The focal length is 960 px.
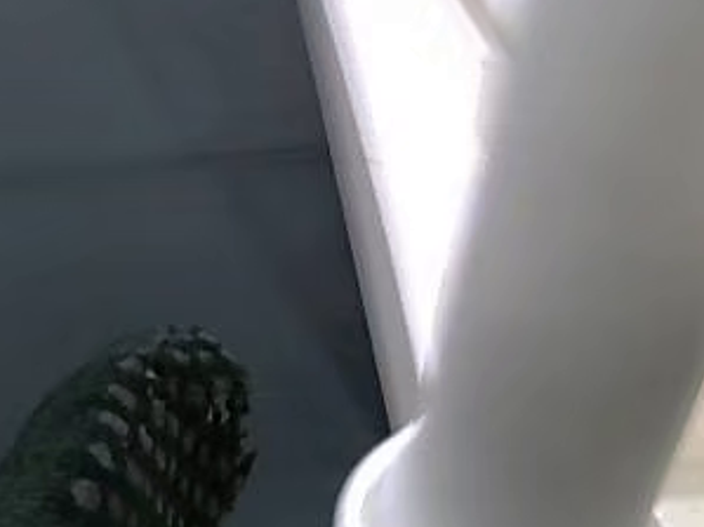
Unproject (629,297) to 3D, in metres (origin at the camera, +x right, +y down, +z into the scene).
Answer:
(0.031, 0.004, 0.103)

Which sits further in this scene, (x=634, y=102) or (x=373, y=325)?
(x=373, y=325)

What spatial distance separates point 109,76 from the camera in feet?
1.150

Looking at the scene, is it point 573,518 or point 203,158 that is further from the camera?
point 203,158

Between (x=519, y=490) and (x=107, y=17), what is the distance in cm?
32.6

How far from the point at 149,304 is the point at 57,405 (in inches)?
6.55

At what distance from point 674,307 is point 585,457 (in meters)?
0.024

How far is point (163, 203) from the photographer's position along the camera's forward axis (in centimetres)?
28.3

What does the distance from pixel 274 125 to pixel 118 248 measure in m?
0.089

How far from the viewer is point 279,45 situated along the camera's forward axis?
39.1cm

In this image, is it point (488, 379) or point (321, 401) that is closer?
point (488, 379)

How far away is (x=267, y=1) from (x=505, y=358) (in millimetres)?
347

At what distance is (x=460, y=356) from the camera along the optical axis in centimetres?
11.8

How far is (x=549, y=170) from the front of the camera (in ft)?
0.329

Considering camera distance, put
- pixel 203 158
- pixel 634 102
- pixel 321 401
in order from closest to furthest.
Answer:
pixel 634 102 < pixel 321 401 < pixel 203 158

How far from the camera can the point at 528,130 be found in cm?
10.0

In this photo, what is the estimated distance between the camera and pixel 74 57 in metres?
0.360

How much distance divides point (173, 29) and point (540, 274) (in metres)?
0.316

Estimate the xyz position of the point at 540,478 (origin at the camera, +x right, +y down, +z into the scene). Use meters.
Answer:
(0.024, 0.028, 0.119)

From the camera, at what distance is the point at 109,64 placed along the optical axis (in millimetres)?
358

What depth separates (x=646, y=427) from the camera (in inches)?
4.47

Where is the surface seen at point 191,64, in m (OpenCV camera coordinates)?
(-0.059, -0.075, 0.366)

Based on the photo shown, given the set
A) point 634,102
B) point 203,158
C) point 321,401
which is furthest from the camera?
point 203,158
